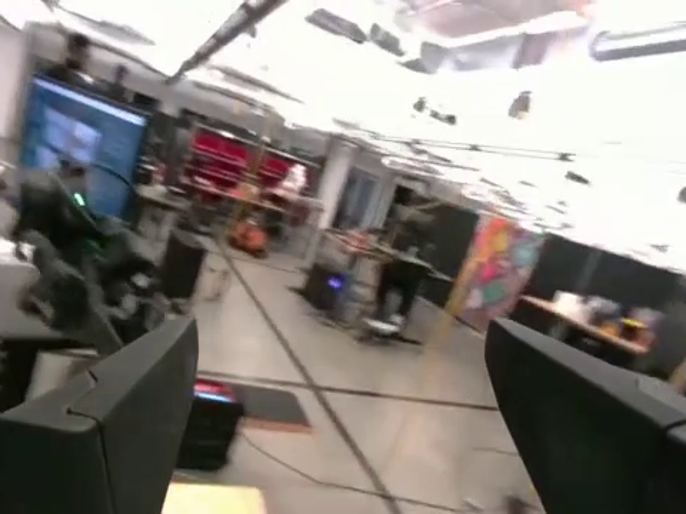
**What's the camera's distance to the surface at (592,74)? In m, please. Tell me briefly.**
The surface at (592,74) sits about 3.50 m away.

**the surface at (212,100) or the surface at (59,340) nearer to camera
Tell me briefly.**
That would be the surface at (59,340).

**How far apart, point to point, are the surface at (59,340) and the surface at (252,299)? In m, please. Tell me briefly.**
Estimated: 3.63 m.

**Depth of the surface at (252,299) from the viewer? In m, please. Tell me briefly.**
Estimated at 4.58 m.

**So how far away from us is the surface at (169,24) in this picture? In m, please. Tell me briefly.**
That's 3.83 m.

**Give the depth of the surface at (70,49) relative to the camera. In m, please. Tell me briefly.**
Roughly 4.15 m.

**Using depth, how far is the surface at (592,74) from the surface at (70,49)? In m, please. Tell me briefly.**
Somewhere around 4.45 m.

